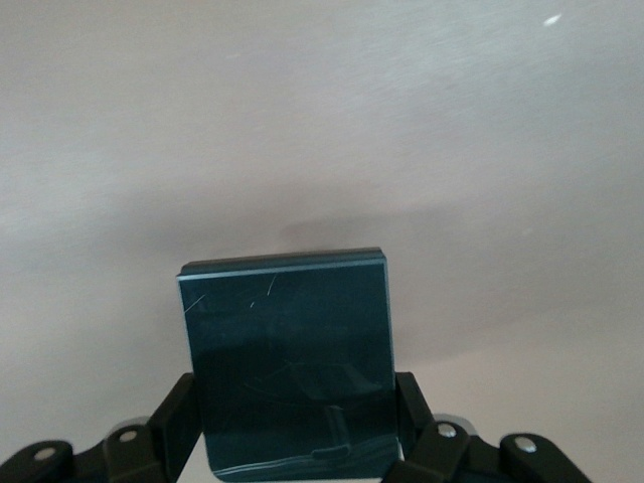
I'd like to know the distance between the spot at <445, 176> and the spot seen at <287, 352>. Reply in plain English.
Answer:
The real-world distance between the spot at <445, 176> and the spot seen at <287, 352> is approximately 11.3 cm.
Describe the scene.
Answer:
A dark teal, glossy, square-looking object with light scratches sits between two black gripper fingers. Behind it is a plain, pale grey surface with soft shadows and a small bright spot near the top right.
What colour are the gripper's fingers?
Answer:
The gripper's fingers are black.
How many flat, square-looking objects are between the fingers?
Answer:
There is one flat, square-looking object between the fingers.
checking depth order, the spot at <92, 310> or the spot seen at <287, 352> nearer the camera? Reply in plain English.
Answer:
When the spot at <92, 310> and the spot seen at <287, 352> are compared by distance to the camera, the closer is the spot seen at <287, 352>.
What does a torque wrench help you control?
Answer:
It helps you control how tightly a bolt or nut is turned.
